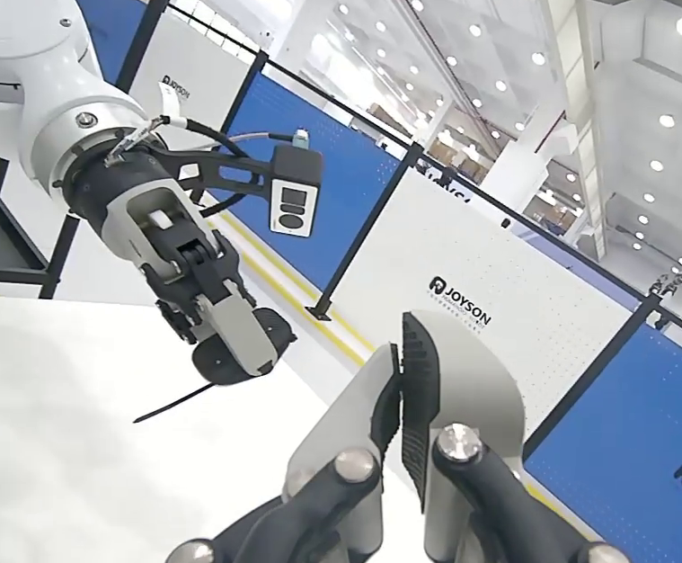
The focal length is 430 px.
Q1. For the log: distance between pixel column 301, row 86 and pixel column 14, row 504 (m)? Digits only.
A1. 2.09

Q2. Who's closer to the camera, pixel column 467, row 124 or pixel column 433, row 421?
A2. pixel column 433, row 421

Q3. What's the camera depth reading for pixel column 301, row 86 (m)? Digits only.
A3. 2.15

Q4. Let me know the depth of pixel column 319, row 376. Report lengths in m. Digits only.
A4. 1.91

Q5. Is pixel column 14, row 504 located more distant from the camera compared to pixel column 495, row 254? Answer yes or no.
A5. no

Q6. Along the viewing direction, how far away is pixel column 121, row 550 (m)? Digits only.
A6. 0.34

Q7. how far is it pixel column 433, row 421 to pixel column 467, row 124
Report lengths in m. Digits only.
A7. 6.91

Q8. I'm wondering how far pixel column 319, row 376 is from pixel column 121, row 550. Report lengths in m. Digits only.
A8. 1.58

